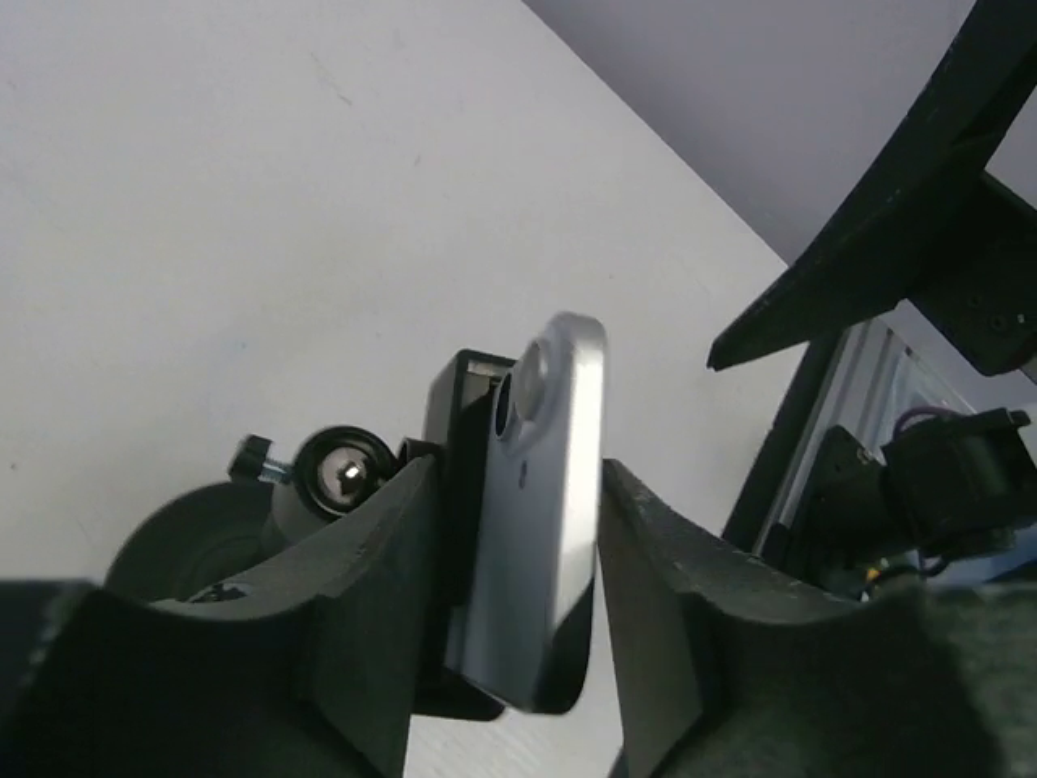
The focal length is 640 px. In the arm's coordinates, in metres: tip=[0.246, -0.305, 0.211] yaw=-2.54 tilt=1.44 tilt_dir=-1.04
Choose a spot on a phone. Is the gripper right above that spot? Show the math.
Phone: pixel (520, 632)
Where the gripper would land: (515, 472)
Error right in the image ≈ -0.004 m
Error up in the image ≈ -0.037 m
Image right, in the arm's axes = (cos(yaw), sin(yaw)) = (cos(-2.54), sin(-2.54)) = (-0.824, -0.566)
Image up, in the arm's axes = (-sin(yaw), cos(yaw)) = (0.566, -0.824)
Move = error right × image right + error up × image up = -0.004 × (-0.824, -0.566) + (-0.037) × (0.566, -0.824) = (-0.018, 0.033) m
Target = tip + move = (0.246, -0.305) + (-0.018, 0.033) = (0.228, -0.272) m
Length of the move = √((-0.018)² + 0.033²) = 0.038 m
Lined up (within 0.02 m)? 0.038 ≥ 0.02, so no
